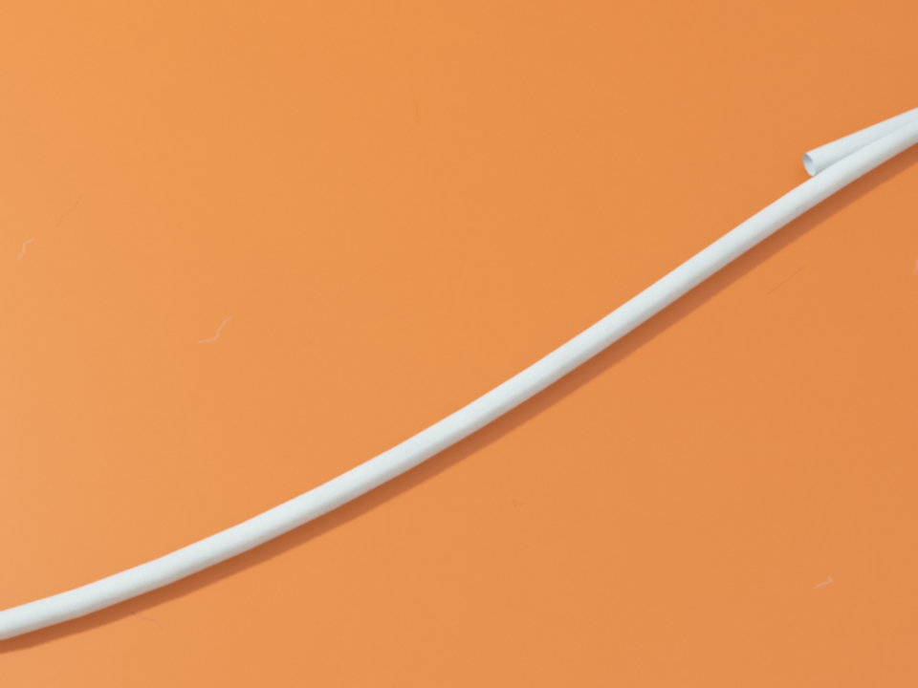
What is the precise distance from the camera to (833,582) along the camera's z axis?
0.451 m

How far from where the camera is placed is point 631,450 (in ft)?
1.521

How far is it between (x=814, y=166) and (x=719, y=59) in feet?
0.130

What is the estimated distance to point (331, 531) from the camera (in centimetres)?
45.4

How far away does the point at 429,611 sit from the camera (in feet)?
1.466

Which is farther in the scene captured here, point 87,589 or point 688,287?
point 688,287

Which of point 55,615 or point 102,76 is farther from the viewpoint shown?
point 102,76

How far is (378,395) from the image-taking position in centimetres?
46.8

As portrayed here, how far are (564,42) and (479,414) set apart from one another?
112mm

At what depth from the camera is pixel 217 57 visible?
506 mm

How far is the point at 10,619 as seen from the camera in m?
0.438

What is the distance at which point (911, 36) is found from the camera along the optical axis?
512 mm

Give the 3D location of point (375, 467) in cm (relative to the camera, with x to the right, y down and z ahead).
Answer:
(-2.0, 3.0, 45.4)

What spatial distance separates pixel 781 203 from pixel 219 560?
168mm

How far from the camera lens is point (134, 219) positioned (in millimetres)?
487

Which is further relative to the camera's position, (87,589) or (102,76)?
(102,76)

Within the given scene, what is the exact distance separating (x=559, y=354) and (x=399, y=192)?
0.207ft

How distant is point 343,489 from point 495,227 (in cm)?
8.2

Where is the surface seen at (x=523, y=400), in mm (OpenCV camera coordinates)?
(16, 14, 465)

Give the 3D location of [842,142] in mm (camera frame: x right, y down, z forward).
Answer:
(99, -52, 492)

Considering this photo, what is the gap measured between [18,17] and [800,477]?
0.786 ft
